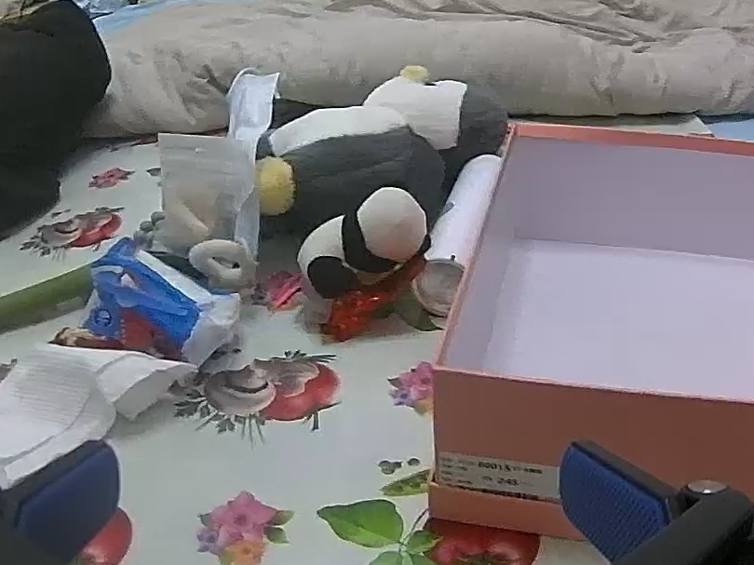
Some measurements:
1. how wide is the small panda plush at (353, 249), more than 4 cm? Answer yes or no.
yes
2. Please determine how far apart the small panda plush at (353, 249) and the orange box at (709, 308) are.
about 30.9 cm
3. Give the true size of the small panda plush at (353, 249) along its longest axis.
about 11.1 cm
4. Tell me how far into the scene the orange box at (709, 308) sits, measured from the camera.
about 53.3 cm
